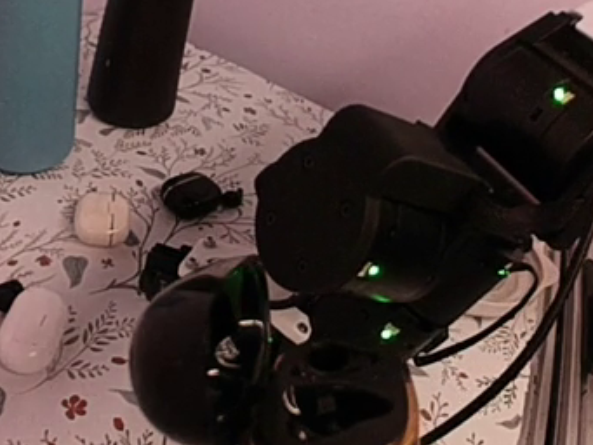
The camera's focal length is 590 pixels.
Query: Could you estimate how far the point at 385,402 is from the camera?
Result: Around 0.079 m.
Query: How do the point at 87,395 and the point at 317,73 compare, which is closer to the camera?
Result: The point at 87,395 is nearer the lens.
Query: Estimate how far from the lens the point at 26,301 is.
Result: About 0.360 m from the camera.
Query: Please compare the point at 313,284 and the point at 58,219 and say which is nearer to the camera.
Result: That's the point at 313,284.
